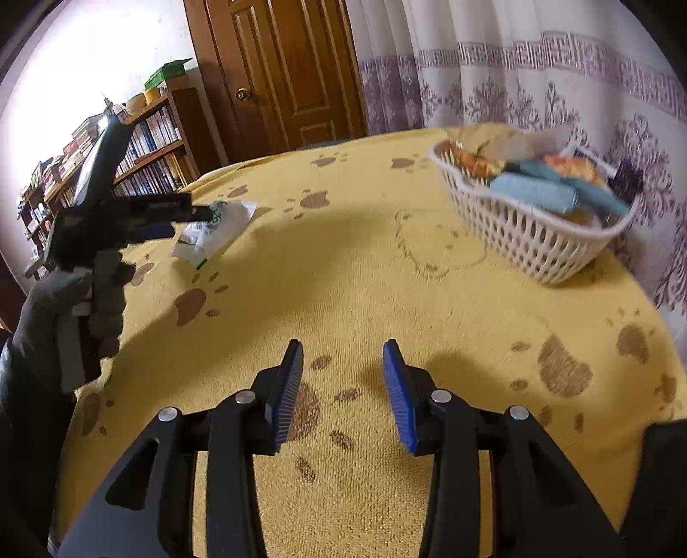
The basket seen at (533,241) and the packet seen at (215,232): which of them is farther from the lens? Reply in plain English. Of the basket seen at (533,241) and the packet seen at (215,232), the more distant from the viewpoint is the packet.
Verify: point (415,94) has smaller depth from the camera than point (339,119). Yes.
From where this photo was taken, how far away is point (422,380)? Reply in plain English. The distance from the camera to point (422,380) is 8.9 centimeters.
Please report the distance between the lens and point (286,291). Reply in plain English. As far as I can tell, point (286,291) is 20.1 centimeters from the camera.
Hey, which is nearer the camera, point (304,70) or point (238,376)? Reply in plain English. Looking at point (304,70) and point (238,376), the camera sits closer to point (238,376).
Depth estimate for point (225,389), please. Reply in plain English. The estimated depth of point (225,389) from the camera is 14.8 centimeters.
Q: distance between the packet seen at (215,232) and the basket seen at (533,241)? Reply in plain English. The distance from the packet seen at (215,232) to the basket seen at (533,241) is 29.4 centimeters.
